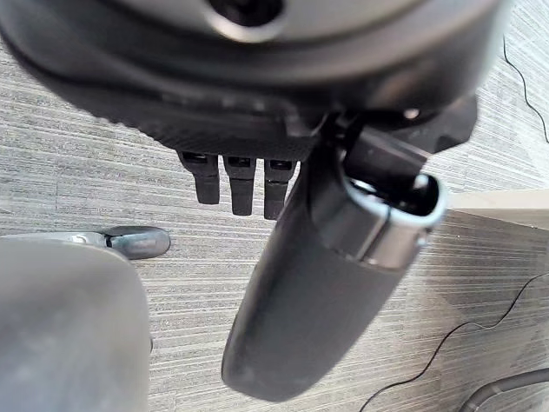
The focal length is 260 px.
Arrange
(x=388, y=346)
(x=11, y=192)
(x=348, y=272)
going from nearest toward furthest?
(x=348, y=272), (x=11, y=192), (x=388, y=346)

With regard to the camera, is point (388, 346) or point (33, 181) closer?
point (33, 181)

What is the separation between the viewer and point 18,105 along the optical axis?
1.679ft

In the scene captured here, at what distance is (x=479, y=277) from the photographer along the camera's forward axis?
3.476ft

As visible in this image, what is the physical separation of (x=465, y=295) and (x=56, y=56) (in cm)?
132.3

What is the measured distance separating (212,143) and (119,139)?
1.959 ft

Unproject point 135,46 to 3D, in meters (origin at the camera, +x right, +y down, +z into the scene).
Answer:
(-0.024, -0.028, 0.049)

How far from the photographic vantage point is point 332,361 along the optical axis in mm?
80

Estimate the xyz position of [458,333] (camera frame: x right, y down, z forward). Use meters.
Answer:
(0.733, 0.508, 1.013)

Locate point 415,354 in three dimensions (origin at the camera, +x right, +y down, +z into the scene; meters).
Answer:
(0.509, 0.535, 0.920)

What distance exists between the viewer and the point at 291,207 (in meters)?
0.069

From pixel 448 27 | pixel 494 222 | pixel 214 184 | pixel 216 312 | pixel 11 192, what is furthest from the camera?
pixel 494 222

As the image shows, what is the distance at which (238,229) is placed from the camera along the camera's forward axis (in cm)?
66.6

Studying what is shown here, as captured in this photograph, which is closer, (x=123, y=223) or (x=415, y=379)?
(x=123, y=223)

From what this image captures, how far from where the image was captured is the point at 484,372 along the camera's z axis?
1092 millimetres

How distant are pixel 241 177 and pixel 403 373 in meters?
1.084

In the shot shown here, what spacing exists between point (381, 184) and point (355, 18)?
0.034 meters

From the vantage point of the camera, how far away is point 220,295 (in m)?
0.651

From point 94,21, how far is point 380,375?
107.8cm

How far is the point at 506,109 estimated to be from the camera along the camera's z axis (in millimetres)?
1159

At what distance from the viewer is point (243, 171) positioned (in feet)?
0.388

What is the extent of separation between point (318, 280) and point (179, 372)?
71.0 cm

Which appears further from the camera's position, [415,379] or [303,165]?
[415,379]
